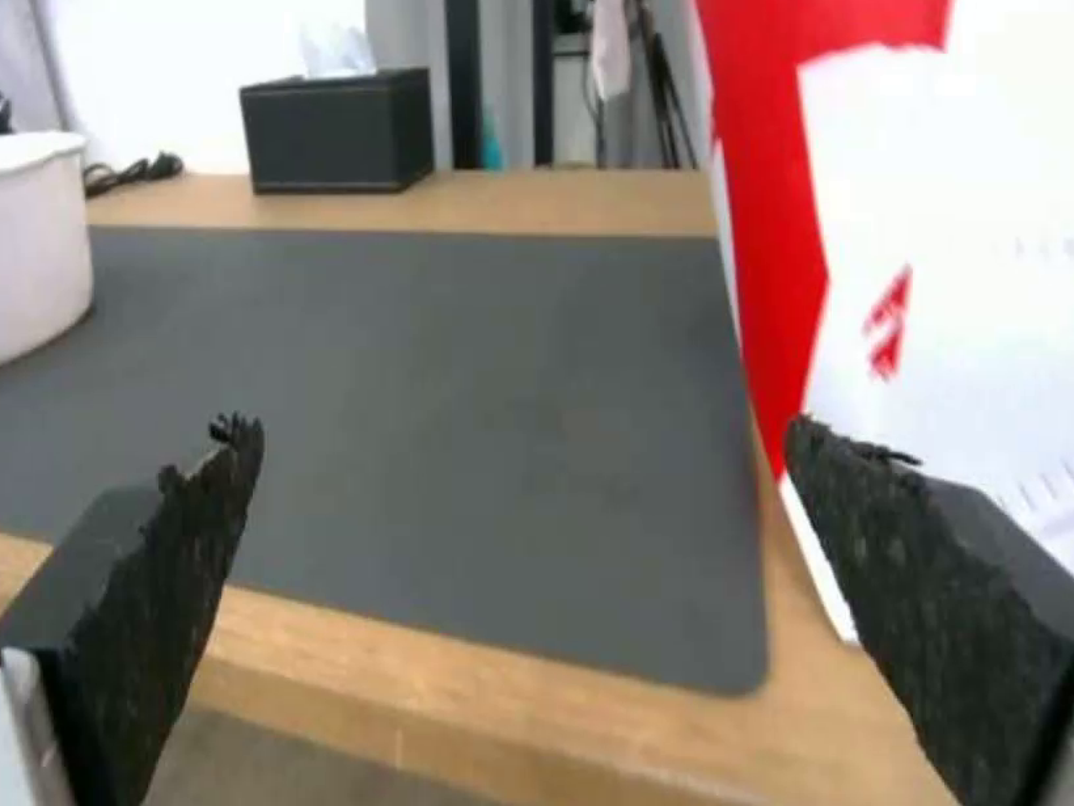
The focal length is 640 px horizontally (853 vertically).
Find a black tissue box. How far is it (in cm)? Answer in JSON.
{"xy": [322, 135], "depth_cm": 75.2}
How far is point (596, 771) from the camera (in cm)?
18.6
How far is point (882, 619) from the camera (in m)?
0.10
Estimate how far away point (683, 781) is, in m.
0.18
